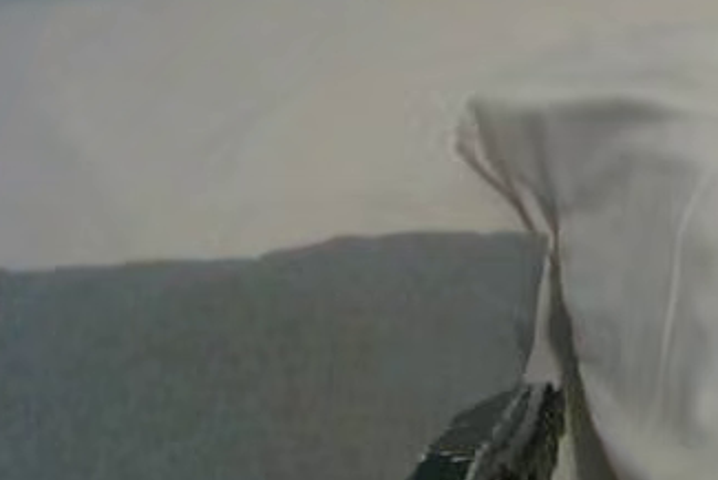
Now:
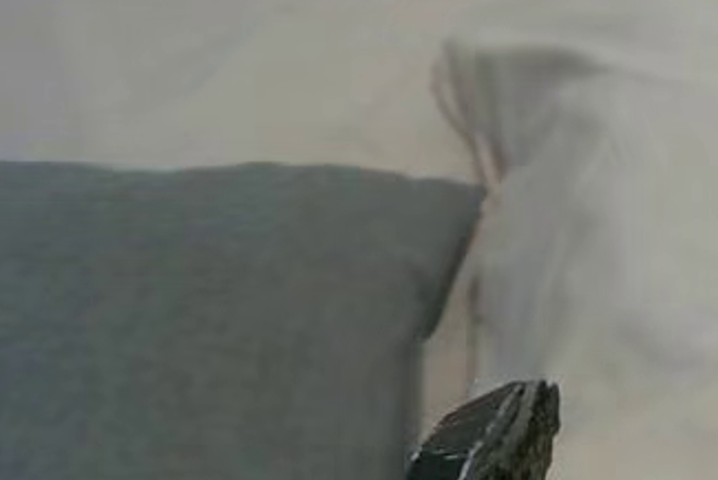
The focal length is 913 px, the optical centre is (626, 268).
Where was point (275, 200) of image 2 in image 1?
[375, 270]
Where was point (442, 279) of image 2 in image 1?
[533, 327]
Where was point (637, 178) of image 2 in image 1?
out of view
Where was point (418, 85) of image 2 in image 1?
[446, 147]
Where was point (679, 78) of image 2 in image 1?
out of view
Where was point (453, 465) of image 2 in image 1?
on the gripper
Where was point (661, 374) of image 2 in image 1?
out of view
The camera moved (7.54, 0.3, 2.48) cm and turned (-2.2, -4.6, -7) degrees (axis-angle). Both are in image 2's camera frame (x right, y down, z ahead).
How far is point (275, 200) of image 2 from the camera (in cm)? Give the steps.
Match in image 1: (375, 270)
Lens distortion: small
Corrected for the turn = (375, 270) rotated by (2.2, 4.6, 7) degrees = (456, 210)
Disparity in x = 456 - 275 = 181 px
Pixels from centre = 456 - 626 = -170 px
Depth = (focal length × move right - pixels from centre × move ahead) / disparity = (913 × 7.54 - (-170) × 2.48) / 181 = (6884.02 - (-421.6)) / 181 = 7305.62 / 181 = 40.4 cm
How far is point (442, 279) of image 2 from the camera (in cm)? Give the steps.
Match in image 1: (533, 327)
Lens distortion: small
Corrected for the turn = (533, 327) rotated by (2.2, 4.6, 7) degrees = (602, 284)
Disparity in x = 602 - 442 = 160 px
Pixels from centre = 602 - 626 = -24 px
Depth = (focal length × move right - pixels from centre × move ahead) / disparity = (913 × 7.54 - (-24) × 2.48) / 160 = (6884.02 - (-59.52)) / 160 = 6943.54 / 160 = 43.4 cm
